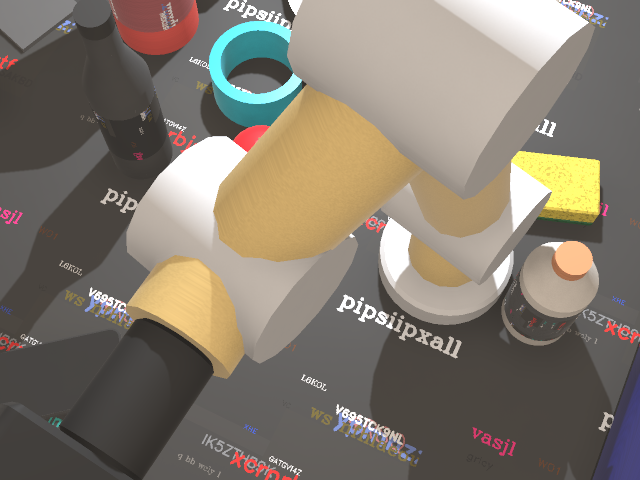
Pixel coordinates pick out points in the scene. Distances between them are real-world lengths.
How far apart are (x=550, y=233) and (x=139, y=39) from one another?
466 mm

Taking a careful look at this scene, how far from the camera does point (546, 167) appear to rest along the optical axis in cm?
88.8

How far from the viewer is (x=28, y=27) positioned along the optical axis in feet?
3.204

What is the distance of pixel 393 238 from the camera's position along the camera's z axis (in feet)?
2.789

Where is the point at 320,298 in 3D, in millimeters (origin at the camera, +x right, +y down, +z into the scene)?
(0, 36, 564)

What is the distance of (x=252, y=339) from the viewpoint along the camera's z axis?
0.507 metres

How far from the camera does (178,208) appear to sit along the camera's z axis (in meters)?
0.514

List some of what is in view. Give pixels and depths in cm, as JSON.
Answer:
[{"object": "sponge", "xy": [566, 185], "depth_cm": 88.0}, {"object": "bottle", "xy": [121, 95], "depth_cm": 77.8}]

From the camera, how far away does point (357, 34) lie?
1.274 ft

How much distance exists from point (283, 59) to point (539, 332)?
39.0 centimetres

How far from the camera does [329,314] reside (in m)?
0.857

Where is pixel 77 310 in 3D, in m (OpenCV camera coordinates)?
(-0.229, 0.067, 0.858)

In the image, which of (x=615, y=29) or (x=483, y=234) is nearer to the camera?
(x=483, y=234)

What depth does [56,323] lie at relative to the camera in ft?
2.797

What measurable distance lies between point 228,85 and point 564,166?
0.340 meters

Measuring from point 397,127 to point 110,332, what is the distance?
515 millimetres

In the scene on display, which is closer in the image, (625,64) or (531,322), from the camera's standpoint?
(531,322)

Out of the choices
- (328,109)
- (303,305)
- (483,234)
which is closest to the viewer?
(328,109)
